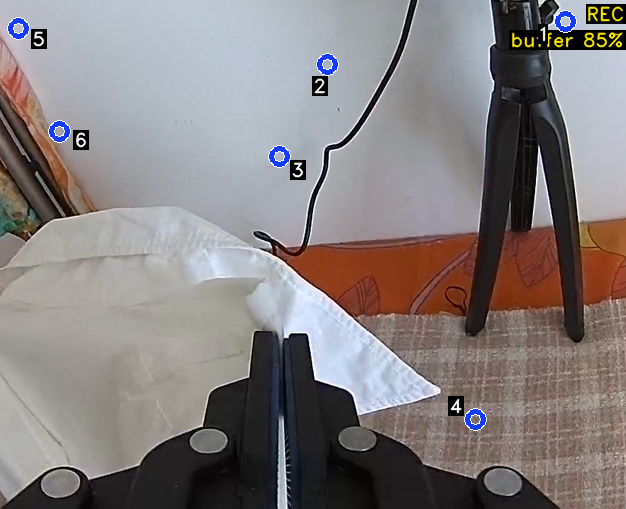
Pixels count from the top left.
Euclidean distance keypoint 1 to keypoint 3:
22.3 centimeters.
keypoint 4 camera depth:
25.6 centimeters.
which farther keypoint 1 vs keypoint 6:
Keypoint 6.
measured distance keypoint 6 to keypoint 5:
10.4 centimeters.
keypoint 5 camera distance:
29.6 centimeters.
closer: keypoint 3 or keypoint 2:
Keypoint 2.
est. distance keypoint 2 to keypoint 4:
23.6 centimeters.
